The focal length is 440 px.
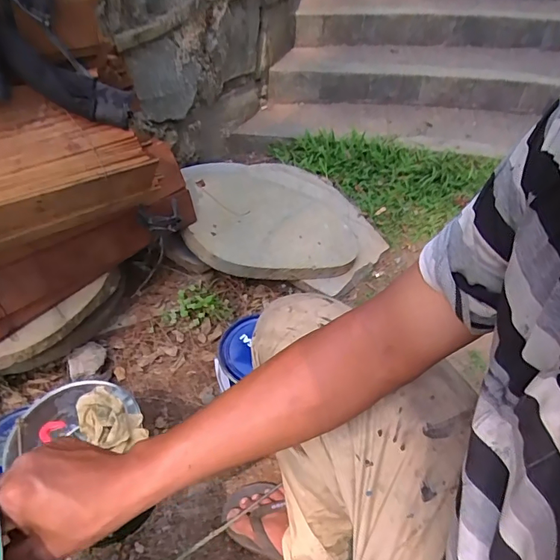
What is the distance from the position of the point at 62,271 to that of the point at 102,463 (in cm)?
57.9

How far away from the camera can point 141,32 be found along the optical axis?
1.226 metres

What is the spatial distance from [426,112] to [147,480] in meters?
1.886

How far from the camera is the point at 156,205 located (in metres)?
1.027

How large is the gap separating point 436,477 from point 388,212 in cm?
112.8

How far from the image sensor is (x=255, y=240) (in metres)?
1.098

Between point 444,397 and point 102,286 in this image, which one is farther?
point 102,286

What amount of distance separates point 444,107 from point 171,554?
1.898 meters

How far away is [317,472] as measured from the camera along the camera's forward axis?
1.638 feet

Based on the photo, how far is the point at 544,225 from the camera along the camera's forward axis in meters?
0.258

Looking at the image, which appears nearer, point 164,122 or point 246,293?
point 246,293

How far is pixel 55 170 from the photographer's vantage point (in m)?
0.699

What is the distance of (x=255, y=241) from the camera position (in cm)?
109.2

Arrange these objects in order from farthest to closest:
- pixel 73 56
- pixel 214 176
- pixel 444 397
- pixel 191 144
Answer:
1. pixel 191 144
2. pixel 214 176
3. pixel 73 56
4. pixel 444 397

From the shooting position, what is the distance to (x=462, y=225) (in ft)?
1.081

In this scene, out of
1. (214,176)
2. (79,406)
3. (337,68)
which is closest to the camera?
(79,406)

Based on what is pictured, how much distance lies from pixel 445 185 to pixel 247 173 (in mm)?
681

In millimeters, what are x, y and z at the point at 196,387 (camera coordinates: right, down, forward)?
(-176, 227, 935)

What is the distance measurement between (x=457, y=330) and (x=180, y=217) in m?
0.806

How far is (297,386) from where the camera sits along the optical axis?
38.6 cm

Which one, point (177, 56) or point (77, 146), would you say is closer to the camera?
point (77, 146)

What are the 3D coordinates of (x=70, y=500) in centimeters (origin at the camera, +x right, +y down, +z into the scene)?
(-16.3, 17.2, 34.5)

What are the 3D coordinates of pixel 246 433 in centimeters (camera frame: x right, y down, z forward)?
(-2.9, 13.2, 38.0)
